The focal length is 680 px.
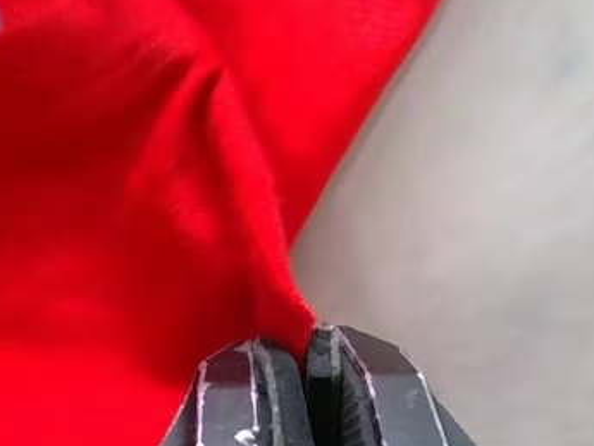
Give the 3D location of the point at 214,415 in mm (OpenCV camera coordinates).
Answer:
(-9, 20, 70)

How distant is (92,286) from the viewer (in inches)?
4.17

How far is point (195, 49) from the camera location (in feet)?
0.35

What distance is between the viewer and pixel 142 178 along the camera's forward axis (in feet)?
0.34

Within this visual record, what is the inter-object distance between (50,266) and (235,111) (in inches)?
1.53

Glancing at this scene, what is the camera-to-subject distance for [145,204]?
0.342ft

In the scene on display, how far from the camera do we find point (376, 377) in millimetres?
76

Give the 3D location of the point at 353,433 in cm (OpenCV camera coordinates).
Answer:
(0.6, 2.3, 7.4)

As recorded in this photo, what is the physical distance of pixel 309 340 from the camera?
0.09m

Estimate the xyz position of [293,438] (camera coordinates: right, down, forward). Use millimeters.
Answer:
(0, 23, 71)

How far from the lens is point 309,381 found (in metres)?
0.08

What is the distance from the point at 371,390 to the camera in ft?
0.24

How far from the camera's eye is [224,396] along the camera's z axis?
0.07 metres
